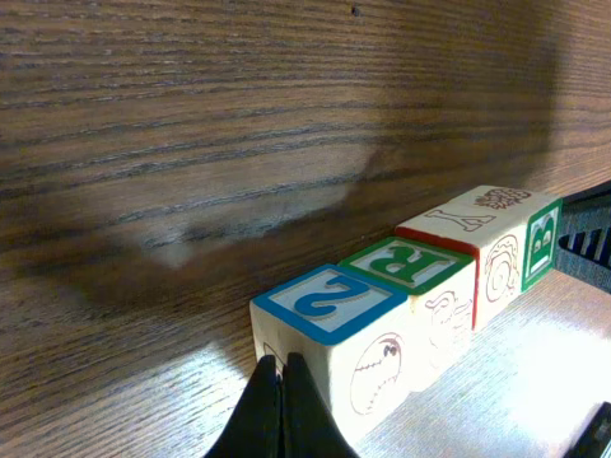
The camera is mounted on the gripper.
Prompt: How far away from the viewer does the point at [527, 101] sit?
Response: 7.4 inches

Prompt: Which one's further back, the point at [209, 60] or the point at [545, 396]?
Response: the point at [545, 396]

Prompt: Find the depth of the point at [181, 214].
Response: 3.5 inches

